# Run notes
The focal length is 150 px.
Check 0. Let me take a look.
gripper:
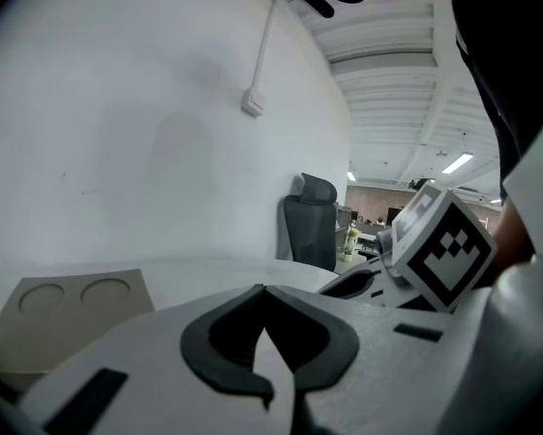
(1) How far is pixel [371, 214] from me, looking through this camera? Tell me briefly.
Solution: 5656 mm or so.
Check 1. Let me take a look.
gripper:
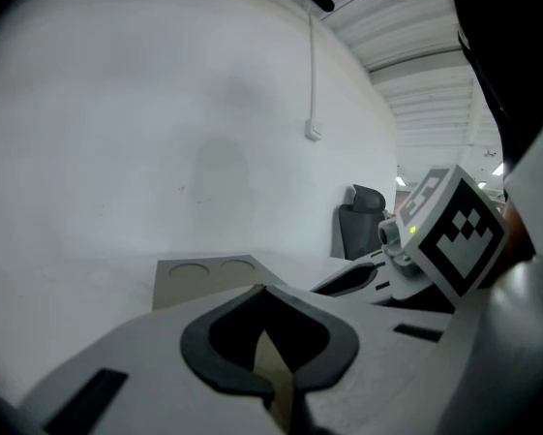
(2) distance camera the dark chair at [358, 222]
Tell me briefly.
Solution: 886 mm from the camera.
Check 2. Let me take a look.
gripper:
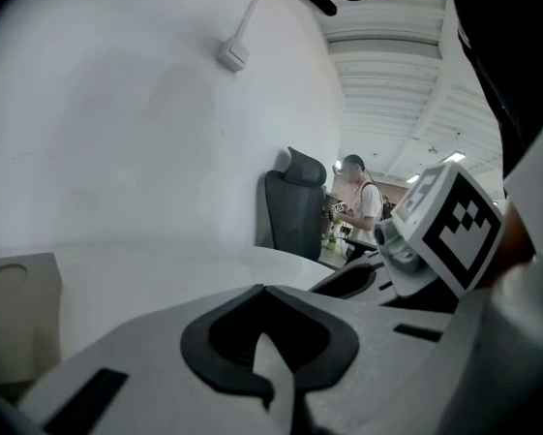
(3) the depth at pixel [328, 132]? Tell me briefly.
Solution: 1398 mm.
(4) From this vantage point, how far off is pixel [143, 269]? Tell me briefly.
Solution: Approximately 205 mm.
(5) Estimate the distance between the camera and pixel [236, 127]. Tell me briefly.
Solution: 459 mm from the camera.
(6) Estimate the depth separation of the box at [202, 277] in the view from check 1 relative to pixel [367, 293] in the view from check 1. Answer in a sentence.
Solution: The box at [202, 277] in the view from check 1 is 154 mm farther back.
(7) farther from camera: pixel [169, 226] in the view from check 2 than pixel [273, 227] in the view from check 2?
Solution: no
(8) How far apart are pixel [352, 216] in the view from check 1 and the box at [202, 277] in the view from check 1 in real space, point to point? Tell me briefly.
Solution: Somewhere around 895 mm.
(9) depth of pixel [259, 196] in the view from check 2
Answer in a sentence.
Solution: It's about 689 mm away.
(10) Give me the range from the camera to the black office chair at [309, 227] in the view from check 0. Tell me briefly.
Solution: Somewhere near 868 mm.
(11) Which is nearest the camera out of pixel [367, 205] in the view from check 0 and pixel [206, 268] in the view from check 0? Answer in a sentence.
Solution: Pixel [206, 268] in the view from check 0 is in front.
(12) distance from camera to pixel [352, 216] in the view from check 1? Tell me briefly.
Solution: 864 mm from the camera.
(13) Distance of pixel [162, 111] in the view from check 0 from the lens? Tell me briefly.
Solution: Close to 282 mm.
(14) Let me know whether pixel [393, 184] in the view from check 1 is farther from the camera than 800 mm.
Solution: yes
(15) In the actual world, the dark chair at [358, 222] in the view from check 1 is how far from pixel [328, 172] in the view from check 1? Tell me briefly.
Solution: Straight line: 387 mm.
